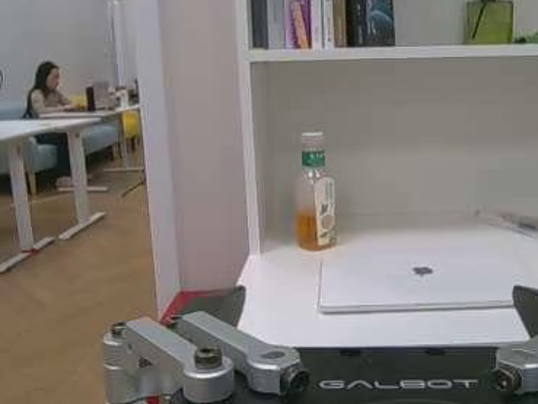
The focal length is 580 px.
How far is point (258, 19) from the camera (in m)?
0.979
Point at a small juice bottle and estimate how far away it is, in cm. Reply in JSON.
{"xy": [314, 194], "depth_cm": 97.9}
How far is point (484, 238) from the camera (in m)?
1.048
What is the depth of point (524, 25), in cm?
114.1
